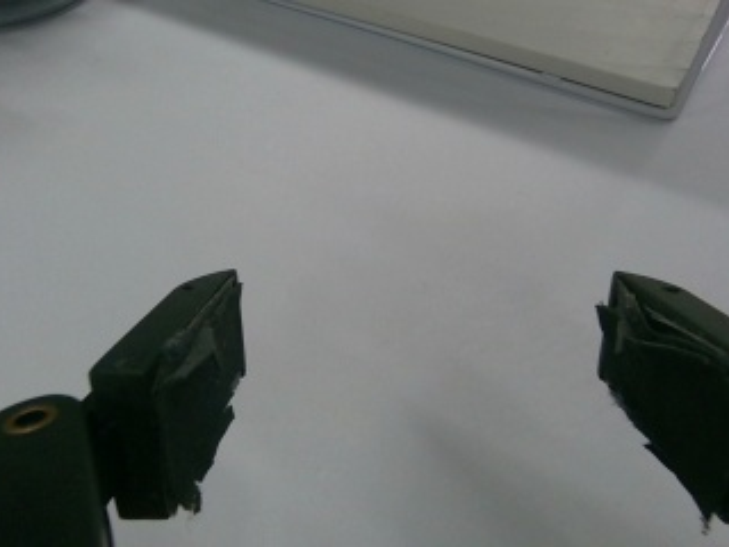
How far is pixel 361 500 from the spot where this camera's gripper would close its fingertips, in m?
0.07

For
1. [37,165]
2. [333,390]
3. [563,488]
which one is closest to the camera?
[563,488]

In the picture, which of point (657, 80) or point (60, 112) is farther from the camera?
point (60, 112)

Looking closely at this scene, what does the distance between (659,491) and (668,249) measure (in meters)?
0.09

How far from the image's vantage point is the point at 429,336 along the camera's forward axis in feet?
0.56

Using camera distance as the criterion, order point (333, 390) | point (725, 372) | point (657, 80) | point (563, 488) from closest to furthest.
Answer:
point (725, 372) → point (563, 488) → point (333, 390) → point (657, 80)

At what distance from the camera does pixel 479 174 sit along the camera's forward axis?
0.21m

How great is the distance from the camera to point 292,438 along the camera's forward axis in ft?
0.52

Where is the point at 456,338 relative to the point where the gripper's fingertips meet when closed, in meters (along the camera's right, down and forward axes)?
(0.020, 0.016, 0.058)

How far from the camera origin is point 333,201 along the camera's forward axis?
21.4 cm

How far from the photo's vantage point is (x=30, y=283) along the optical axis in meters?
0.20

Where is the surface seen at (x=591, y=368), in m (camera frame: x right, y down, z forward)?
(0.074, 0.031, 0.159)

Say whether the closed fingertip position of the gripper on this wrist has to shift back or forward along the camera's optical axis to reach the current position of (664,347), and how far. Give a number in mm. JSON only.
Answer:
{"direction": "back", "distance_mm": 35}

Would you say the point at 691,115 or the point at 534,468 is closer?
the point at 534,468

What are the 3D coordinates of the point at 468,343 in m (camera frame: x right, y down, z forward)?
(0.036, 0.024, 0.169)

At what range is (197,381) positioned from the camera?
7.5 centimetres

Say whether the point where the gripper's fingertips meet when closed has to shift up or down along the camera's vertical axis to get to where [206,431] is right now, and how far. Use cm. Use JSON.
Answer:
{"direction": "down", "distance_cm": 1.8}

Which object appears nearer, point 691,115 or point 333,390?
point 333,390

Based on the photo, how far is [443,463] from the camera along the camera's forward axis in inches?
5.81

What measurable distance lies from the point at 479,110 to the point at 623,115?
66 millimetres

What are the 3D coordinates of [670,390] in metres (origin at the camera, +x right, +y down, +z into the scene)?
(0.048, 0.018, 0.076)

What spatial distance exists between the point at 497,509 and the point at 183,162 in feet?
0.66

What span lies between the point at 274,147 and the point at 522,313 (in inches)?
5.54

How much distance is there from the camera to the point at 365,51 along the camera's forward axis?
0.919 feet

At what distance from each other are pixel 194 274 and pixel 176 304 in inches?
4.80

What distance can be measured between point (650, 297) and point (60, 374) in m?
0.19

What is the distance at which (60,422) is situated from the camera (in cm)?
6.3
